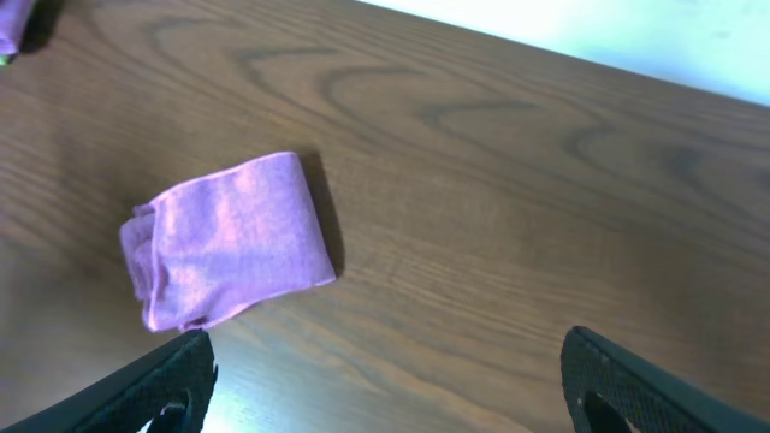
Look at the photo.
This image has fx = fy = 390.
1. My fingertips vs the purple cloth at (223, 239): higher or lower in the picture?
lower
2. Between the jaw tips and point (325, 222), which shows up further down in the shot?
the jaw tips
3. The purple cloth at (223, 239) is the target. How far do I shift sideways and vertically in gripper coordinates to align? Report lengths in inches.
5.3 inches left, 3.3 inches down
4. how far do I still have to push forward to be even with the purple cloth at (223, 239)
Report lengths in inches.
about 8.6 inches
